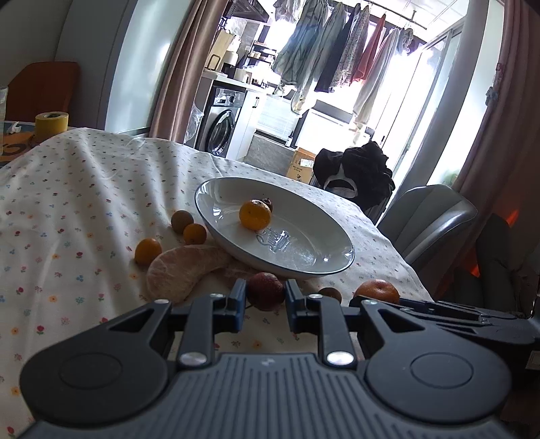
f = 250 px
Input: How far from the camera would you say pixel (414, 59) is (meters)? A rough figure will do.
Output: 1.6 meters.
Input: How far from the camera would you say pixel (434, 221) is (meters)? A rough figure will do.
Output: 0.9 meters.
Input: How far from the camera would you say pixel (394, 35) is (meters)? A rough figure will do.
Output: 1.5 meters.
